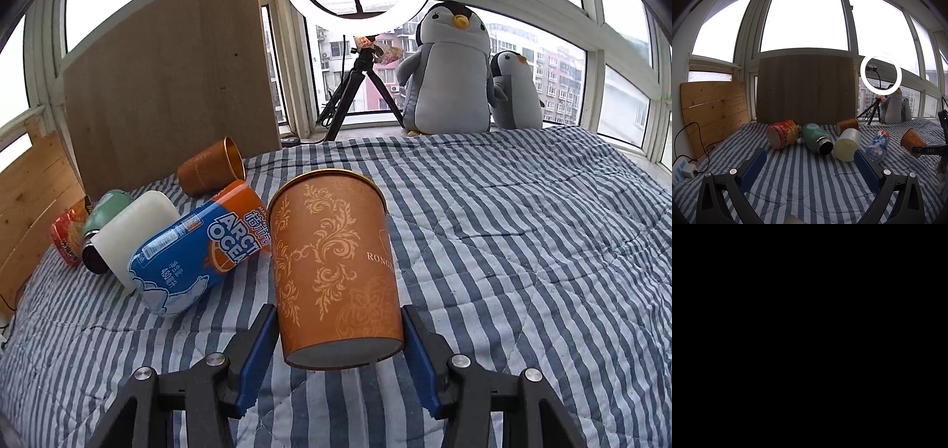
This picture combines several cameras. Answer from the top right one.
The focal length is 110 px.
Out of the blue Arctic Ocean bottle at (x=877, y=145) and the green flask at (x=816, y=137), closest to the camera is the blue Arctic Ocean bottle.
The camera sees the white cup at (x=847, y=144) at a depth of 25.7 cm.
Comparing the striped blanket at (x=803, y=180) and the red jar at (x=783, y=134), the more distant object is the red jar.
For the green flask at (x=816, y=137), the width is 7.3 cm.
